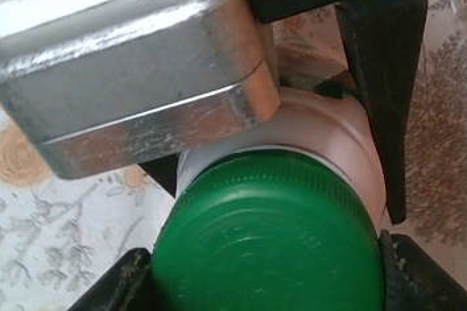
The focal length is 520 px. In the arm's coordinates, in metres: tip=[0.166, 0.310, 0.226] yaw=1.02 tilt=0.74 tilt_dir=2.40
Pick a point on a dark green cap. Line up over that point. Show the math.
Dark green cap: pixel (268, 281)
Where the gripper would land: (264, 266)
Error right in the picture ≈ -0.001 m
Error up in the picture ≈ -0.002 m
Picture right, in the arm's axes = (cos(yaw), sin(yaw)) = (cos(1.02), sin(1.02)) = (0.523, 0.852)
Picture up, in the arm's axes = (-sin(yaw), cos(yaw)) = (-0.852, 0.523)
Move = error right × picture right + error up × picture up = -0.001 × (0.523, 0.852) + (-0.002) × (-0.852, 0.523) = (0.001, -0.002) m
Goal = tip + move = (0.166, 0.310) + (0.001, -0.002) = (0.167, 0.308) m
Distance to move = √(0.001² + (-0.002)²) = 0.002 m
Lined up to begin with (within 0.02 m)? 0.002 < 0.02, so yes
